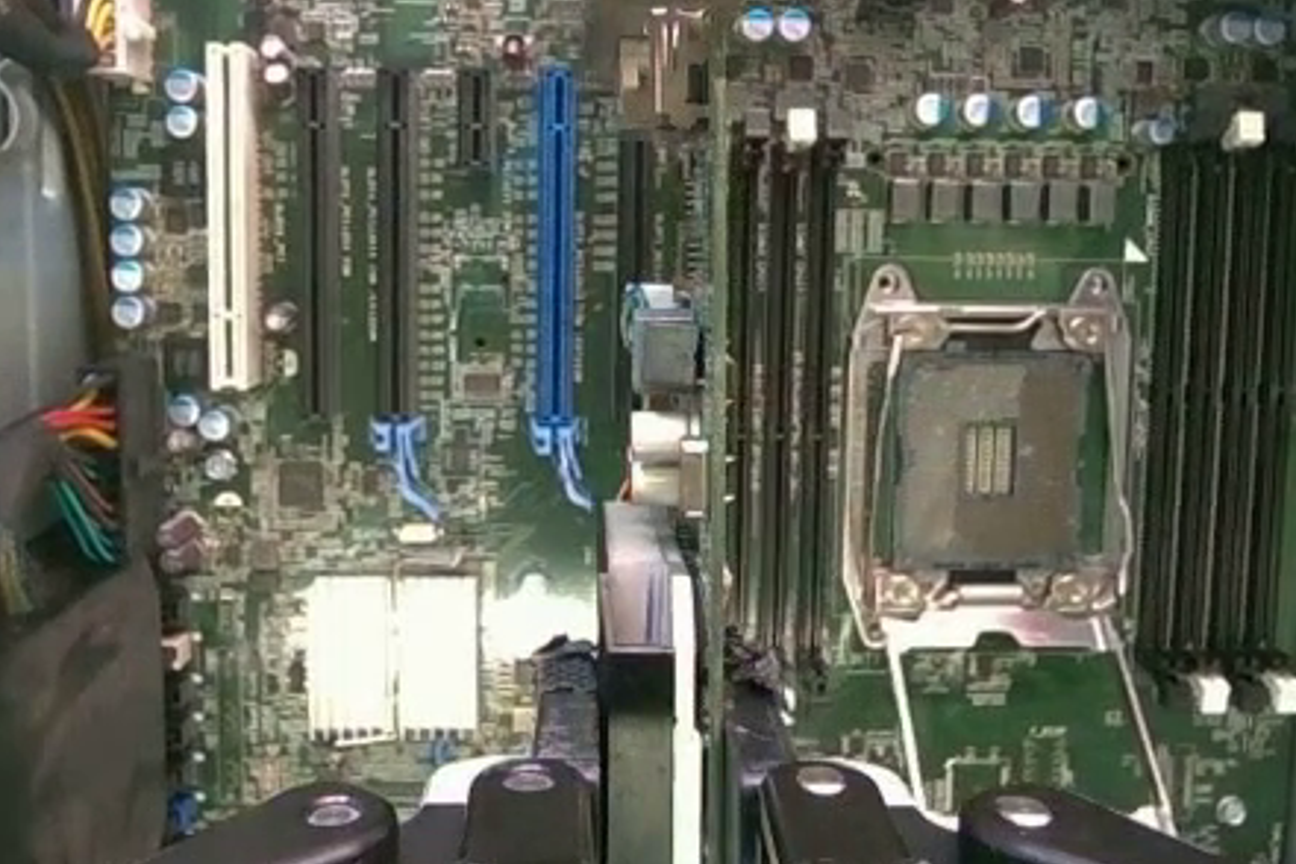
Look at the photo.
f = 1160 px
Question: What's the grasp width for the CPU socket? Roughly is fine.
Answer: roughly 75 millimetres

